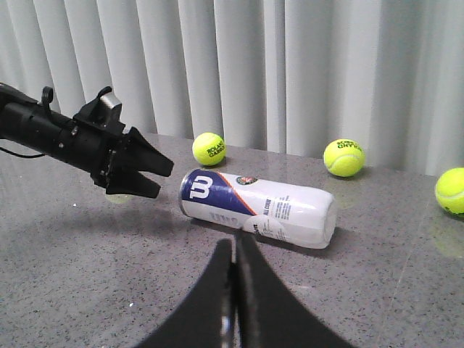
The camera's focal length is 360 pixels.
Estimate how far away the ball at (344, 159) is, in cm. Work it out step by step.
True size ≈ 6.3 cm
Edge pixels: (344, 139), (344, 176)
Size in pixels = 176 − 139 = 37 px
Depth = focal length × true size ÷ size in pixels = 360 × 6.3 ÷ 37 = 61.3 cm
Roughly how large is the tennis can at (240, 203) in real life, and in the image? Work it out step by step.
True size ≈ 21.1 cm
Edge pixels: (180, 191), (335, 222)
Size in pixels = √((335 − 180)² + (222 − 191)²) = 158 px
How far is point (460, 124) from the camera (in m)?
0.570
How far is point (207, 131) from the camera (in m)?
0.858
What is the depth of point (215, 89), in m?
0.803
